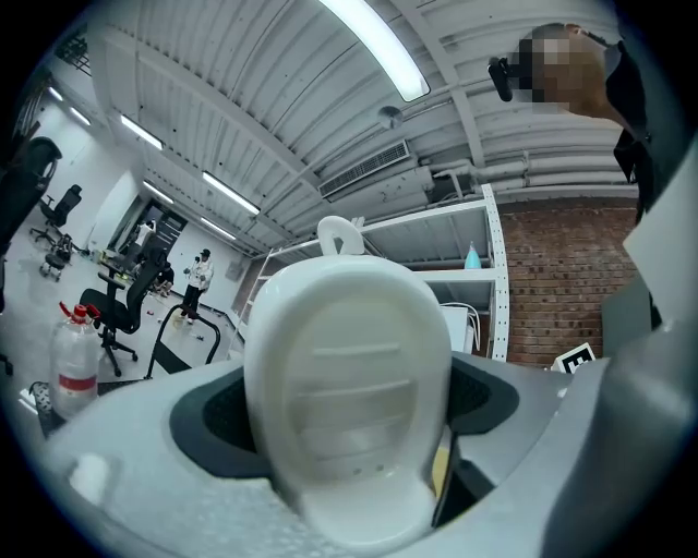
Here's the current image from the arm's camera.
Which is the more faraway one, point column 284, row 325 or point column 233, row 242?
Of point column 284, row 325 and point column 233, row 242, the more distant from the viewpoint is point column 233, row 242.

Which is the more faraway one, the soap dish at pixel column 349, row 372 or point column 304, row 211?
Of the soap dish at pixel column 349, row 372 and point column 304, row 211, the more distant from the viewpoint is point column 304, row 211.

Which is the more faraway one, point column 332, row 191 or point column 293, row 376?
Of point column 332, row 191 and point column 293, row 376, the more distant from the viewpoint is point column 332, row 191.

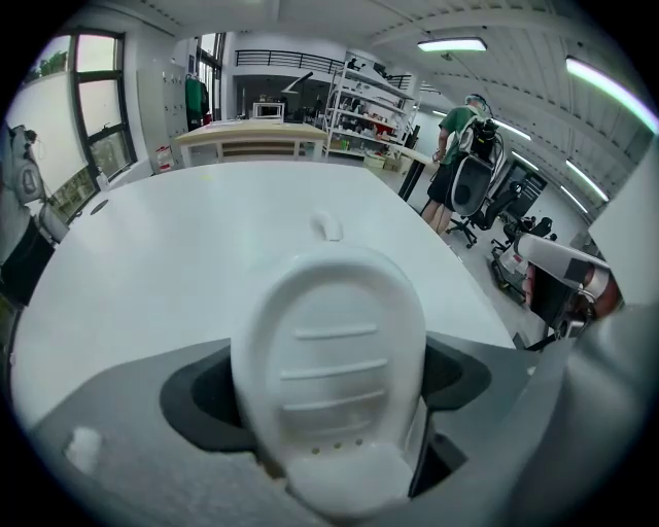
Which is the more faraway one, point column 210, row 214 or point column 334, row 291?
Of point column 210, row 214 and point column 334, row 291, the more distant from the viewpoint is point column 210, row 214.

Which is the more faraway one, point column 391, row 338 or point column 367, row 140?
Of point column 391, row 338 and point column 367, row 140, the more distant from the viewpoint is point column 367, row 140.

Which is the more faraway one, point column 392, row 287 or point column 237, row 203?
Of point column 392, row 287 and point column 237, row 203, the more distant from the viewpoint is point column 237, row 203.

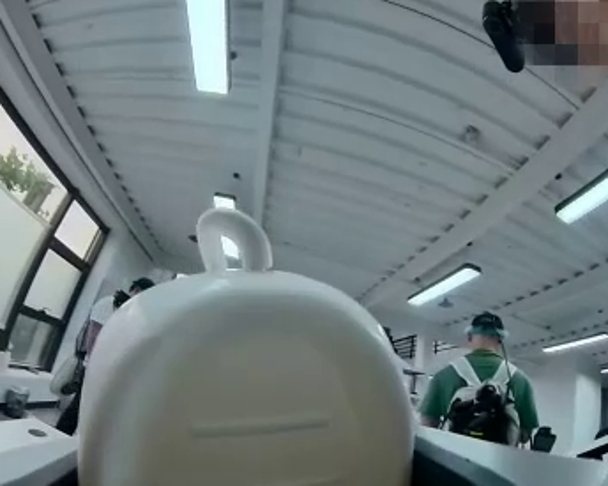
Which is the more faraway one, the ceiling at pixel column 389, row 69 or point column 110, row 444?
Of the ceiling at pixel column 389, row 69 and point column 110, row 444, the more distant from the viewpoint is the ceiling at pixel column 389, row 69.

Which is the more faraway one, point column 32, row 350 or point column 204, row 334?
Of point column 32, row 350 and point column 204, row 334, the more distant from the viewpoint is point column 32, row 350.

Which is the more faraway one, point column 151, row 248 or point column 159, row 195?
Of point column 151, row 248 and point column 159, row 195, the more distant from the viewpoint is point column 151, row 248.

